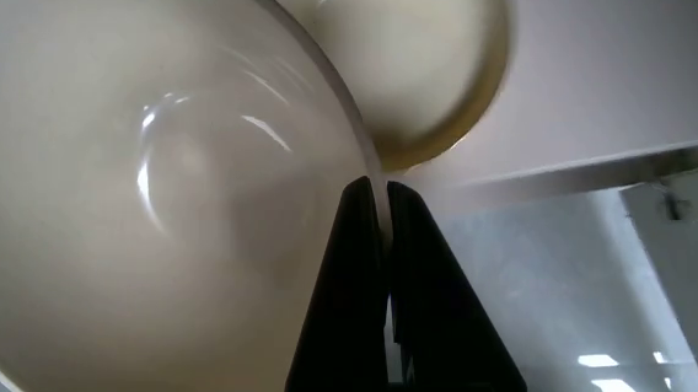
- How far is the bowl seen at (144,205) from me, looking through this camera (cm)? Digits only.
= 17.7
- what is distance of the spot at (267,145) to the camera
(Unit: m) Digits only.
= 0.166
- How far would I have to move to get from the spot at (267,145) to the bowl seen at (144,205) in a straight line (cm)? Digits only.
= 6.3
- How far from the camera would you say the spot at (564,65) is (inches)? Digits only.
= 9.2
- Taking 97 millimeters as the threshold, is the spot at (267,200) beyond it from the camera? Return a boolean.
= true
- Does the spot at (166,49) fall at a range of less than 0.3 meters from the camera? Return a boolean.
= true
